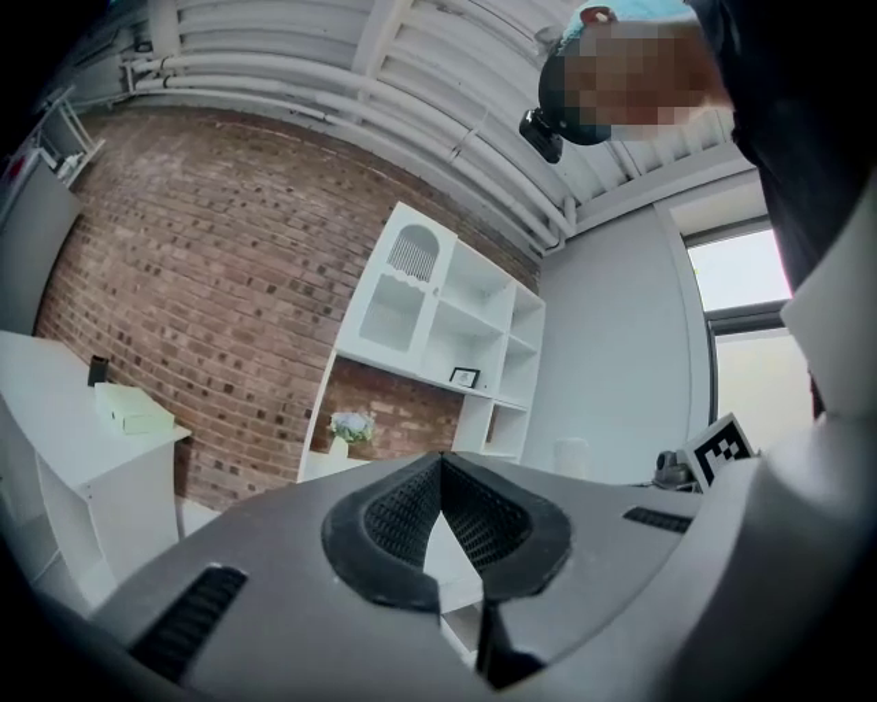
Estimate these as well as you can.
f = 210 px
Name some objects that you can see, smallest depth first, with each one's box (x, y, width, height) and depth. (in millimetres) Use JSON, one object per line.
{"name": "white cylinder", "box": [554, 437, 42, 44], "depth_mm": 187}
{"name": "flower vase", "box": [329, 436, 20, 25], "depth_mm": 686}
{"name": "white shelf cabinet", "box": [299, 203, 245, 277], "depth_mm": 776}

